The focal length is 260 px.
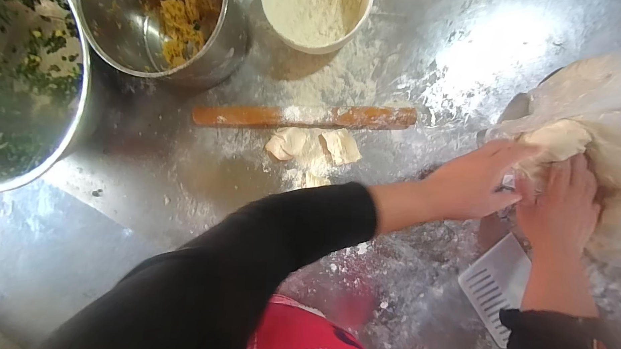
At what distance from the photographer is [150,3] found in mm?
456

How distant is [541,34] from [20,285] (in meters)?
2.30

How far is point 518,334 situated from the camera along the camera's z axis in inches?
12.66

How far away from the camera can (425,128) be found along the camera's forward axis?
438 millimetres

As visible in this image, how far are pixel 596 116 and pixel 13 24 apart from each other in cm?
97.1

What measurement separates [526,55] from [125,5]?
2.133ft

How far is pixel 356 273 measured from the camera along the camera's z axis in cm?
46.1

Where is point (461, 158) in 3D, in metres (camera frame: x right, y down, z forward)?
(0.195, -0.021, 0.335)

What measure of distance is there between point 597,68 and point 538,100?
7.7 cm

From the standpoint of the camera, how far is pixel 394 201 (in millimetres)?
305

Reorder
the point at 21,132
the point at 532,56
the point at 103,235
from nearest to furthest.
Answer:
the point at 532,56 < the point at 21,132 < the point at 103,235

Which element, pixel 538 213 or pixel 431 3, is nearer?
pixel 538 213

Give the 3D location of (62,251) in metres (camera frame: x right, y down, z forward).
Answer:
(-1.322, 0.409, 1.387)

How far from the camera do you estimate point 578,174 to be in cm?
37.4

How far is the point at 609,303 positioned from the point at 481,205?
14.31 inches

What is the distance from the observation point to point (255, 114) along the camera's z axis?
1.428ft

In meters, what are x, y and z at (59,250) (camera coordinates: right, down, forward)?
(-1.331, 0.405, 1.381)

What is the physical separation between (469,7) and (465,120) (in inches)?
7.01

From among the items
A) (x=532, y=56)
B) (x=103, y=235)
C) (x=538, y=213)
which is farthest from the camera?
(x=103, y=235)

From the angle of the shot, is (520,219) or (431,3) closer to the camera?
(520,219)

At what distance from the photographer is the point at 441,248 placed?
0.45m

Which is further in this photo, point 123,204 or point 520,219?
point 123,204

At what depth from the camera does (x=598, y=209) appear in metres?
0.37
